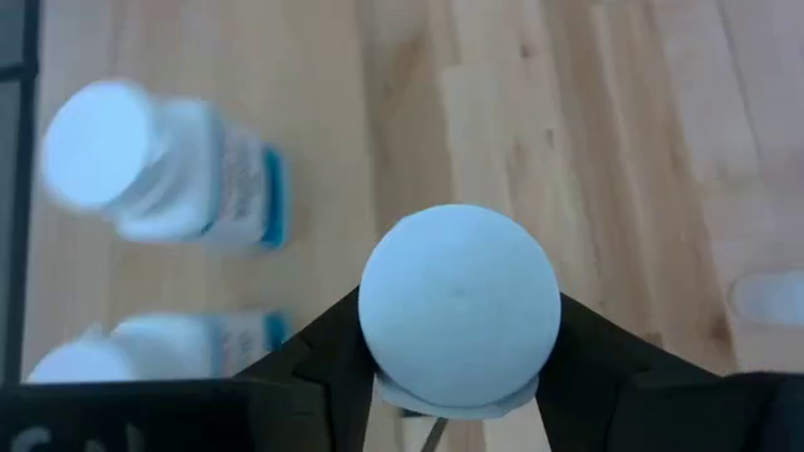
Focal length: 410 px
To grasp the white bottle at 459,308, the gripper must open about 0.040 meters.
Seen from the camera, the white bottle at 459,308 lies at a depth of 0.079 meters.
